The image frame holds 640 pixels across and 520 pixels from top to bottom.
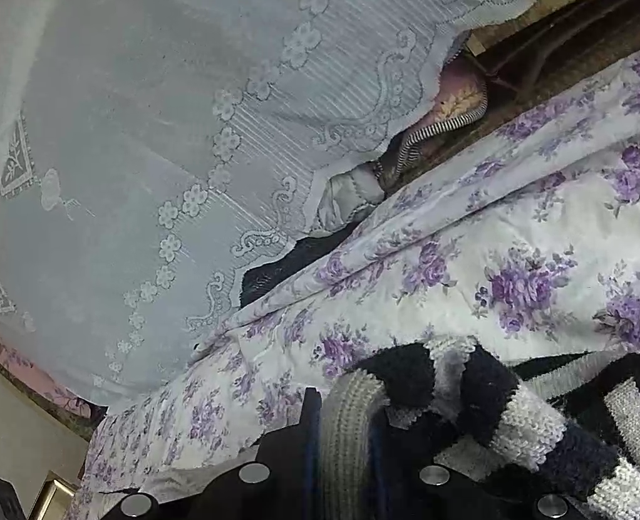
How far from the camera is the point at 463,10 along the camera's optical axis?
0.899 feet

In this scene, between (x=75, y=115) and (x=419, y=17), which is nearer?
(x=419, y=17)

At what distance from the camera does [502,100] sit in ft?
1.175

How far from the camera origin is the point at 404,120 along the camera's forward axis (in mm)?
371

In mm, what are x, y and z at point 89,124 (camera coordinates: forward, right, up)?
(492, -355, 216)

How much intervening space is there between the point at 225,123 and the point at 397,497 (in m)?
0.456

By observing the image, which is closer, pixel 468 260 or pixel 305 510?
pixel 305 510

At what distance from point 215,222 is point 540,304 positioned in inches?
18.27

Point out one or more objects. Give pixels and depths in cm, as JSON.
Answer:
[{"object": "striped sleeve", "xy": [542, 434], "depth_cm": 7.5}]

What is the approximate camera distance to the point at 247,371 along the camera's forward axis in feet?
1.395

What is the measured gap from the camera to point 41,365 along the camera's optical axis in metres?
0.933

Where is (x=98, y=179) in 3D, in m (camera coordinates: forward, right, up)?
(0.543, -0.360, 0.139)

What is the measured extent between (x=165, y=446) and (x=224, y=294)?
0.261 meters

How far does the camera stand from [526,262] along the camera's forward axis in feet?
0.626

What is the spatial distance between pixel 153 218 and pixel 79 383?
72.5cm

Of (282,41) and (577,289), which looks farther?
(282,41)

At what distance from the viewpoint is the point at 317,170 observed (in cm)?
44.9

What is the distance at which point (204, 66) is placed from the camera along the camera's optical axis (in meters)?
0.402
